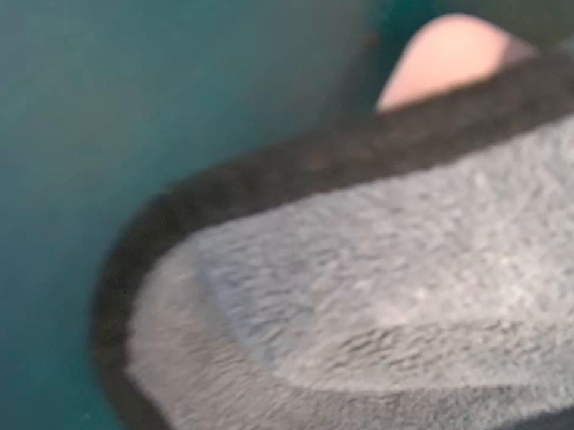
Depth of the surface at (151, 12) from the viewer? about 14.3 centimeters
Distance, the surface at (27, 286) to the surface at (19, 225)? about 1.9 centimeters
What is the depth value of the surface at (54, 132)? about 14.0 centimeters
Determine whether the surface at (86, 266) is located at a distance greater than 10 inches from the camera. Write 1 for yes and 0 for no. 0
